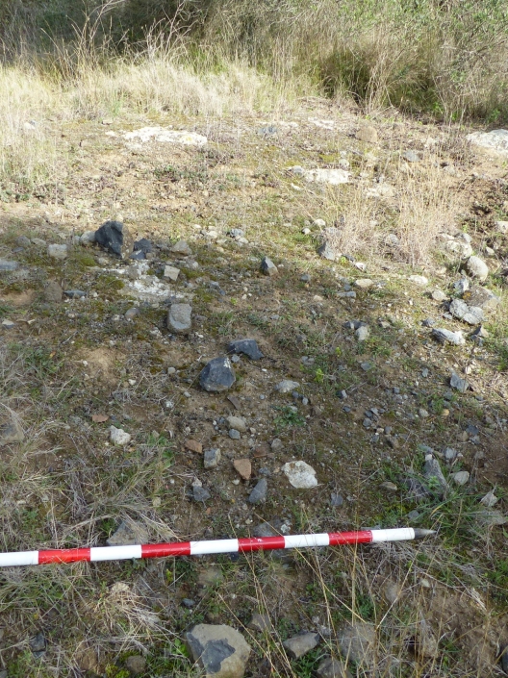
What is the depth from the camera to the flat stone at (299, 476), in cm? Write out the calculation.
Edges: (283, 472), (315, 472)
Real size across the view ≈ 14.2 cm
Apparent size = 315 - 283 = 32 px
Focal length ≈ 550 px
Depth = focal length · real size / apparent size = 550 · 14.2 / 32 = 244.1 cm
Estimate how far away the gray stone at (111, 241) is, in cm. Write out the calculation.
Edges: (118, 221), (118, 257)
Real size across the view ≈ 24.0 cm
Apparent size = 257 - 221 = 36 px
Depth = focal length · real size / apparent size = 550 · 24.0 / 36 = 366.7 cm
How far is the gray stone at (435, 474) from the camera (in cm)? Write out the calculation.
Edges: (427, 454), (444, 493)
Real size across the view ≈ 19.0 cm
Apparent size = √((444 - 427)² + (493 - 454)²) = 43 px
Depth = focal length · real size / apparent size = 550 · 19.0 / 43 = 243.0 cm
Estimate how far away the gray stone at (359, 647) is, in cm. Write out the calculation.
Edges: (358, 621), (359, 666)
Real size across the view ≈ 15.2 cm
Apparent size = √((359 - 358)² + (666 - 621)²) = 45 px
Depth = focal length · real size / apparent size = 550 · 15.2 / 45 = 185.8 cm
